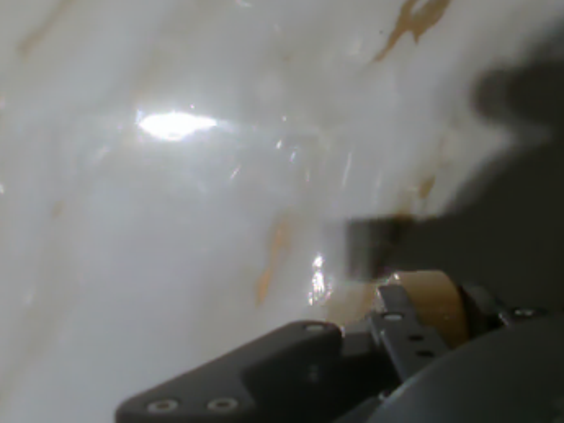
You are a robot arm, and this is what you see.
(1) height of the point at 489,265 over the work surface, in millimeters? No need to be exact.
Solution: about 0 mm
